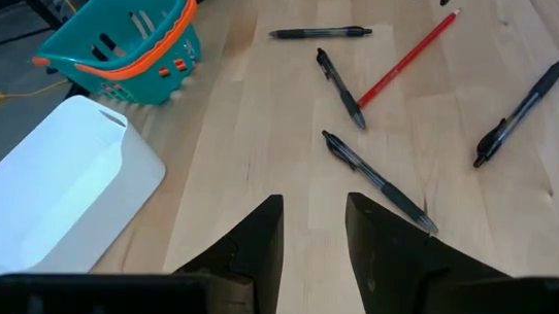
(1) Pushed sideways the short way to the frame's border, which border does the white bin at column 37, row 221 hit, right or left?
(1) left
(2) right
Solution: (1) left
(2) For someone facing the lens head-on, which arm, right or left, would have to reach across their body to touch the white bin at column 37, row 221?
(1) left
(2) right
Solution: (1) left
